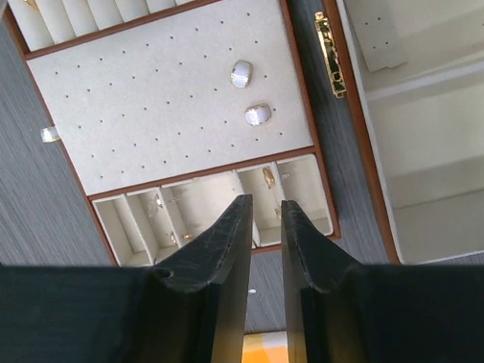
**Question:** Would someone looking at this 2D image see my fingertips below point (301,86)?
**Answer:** Yes.

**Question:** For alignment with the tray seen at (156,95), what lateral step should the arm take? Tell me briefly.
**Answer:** Estimate: 6.3 cm to the left.

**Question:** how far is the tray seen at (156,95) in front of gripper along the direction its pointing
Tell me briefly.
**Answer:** 8.3 cm.

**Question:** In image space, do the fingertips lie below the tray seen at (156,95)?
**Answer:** Yes.

